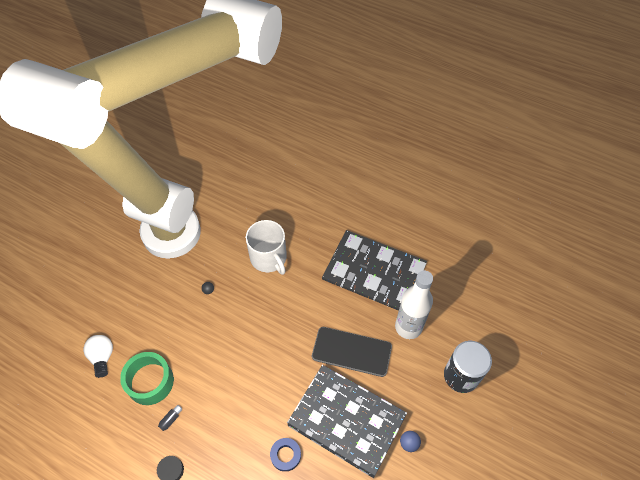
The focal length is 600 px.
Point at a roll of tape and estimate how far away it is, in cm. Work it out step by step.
Location: (281, 445)
Edge pixels: (285, 438), (285, 471)
Size in the image = 471 − 438 = 33 px
Real size ≈ 6.0 cm
Distance from the camera = focal length × real size ÷ size in the image = 600 × 6.0 ÷ 33 = 109.1 cm
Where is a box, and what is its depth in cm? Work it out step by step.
Location: (347, 420)
Edge pixels: (303, 395), (390, 445)
Size in the image = √((390 − 303)² + (445 − 395)²) = 100 px
Real size ≈ 19.2 cm
Distance from the camera = focal length × real size ÷ size in the image = 600 × 19.2 ÷ 100 = 115.2 cm
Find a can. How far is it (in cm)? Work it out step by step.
Location: (467, 366)
Edge pixels: (451, 356), (483, 377)
Size in the image = √((483 − 451)² + (377 − 356)²) = 38 px
Real size ≈ 7.1 cm
Distance from the camera = focal length × real size ÷ size in the image = 600 × 7.1 ÷ 38 = 112.1 cm
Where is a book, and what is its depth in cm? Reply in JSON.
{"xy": [372, 269], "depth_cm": 135.6}
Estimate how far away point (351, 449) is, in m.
1.134
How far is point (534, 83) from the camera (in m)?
1.666
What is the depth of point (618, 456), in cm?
115.8
